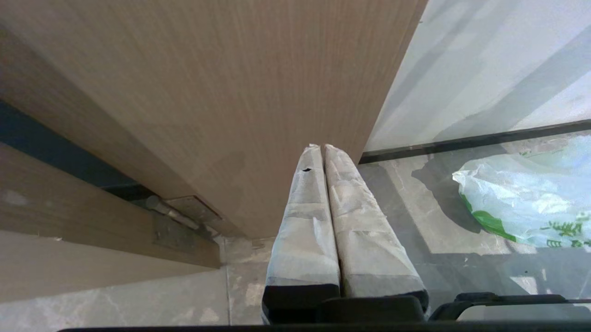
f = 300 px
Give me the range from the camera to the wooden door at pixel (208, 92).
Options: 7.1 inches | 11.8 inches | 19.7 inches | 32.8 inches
7.1 inches
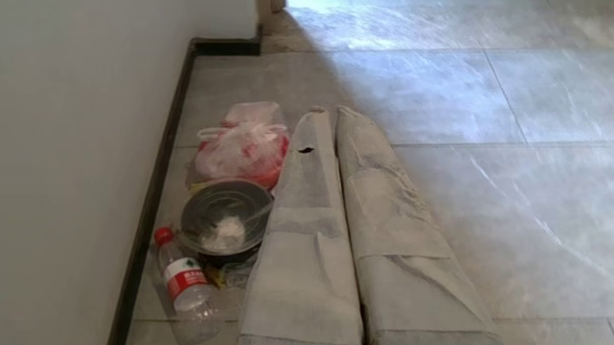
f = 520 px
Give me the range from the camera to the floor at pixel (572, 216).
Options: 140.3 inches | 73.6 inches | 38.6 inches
38.6 inches
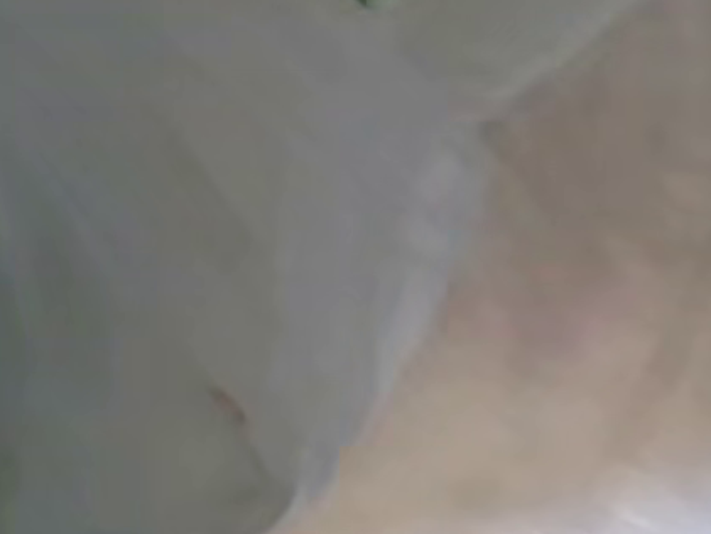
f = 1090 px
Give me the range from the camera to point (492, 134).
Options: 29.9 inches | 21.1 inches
21.1 inches
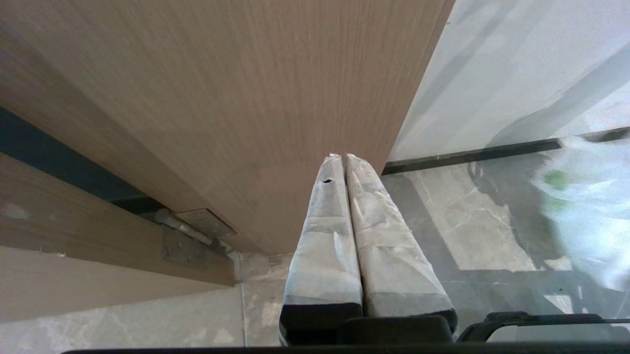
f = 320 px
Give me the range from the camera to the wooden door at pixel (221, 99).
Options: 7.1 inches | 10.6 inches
7.1 inches
